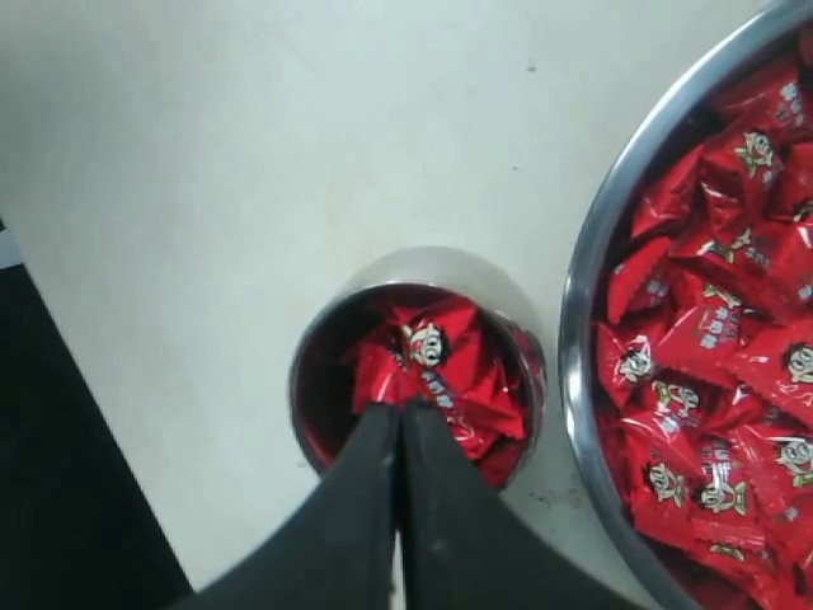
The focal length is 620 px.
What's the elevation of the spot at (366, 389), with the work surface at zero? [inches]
2.4 inches
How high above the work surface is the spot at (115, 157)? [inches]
0.0 inches
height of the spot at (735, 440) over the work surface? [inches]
0.9 inches
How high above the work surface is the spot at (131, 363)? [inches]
0.0 inches
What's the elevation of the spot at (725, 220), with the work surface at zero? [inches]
1.0 inches
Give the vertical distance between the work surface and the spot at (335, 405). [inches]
2.3 inches
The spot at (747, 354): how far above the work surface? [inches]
0.9 inches
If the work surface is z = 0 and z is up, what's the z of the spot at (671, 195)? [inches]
1.0 inches
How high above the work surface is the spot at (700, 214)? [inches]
0.7 inches
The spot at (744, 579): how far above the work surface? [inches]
1.0 inches
